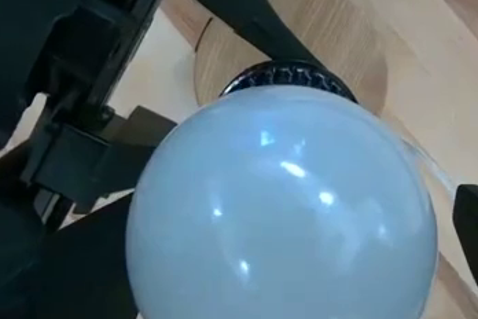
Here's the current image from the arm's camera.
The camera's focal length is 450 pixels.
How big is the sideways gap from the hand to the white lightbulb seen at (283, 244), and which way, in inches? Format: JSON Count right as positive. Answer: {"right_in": -0.4}
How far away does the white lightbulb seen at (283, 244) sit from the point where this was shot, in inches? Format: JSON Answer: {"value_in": 3.1}
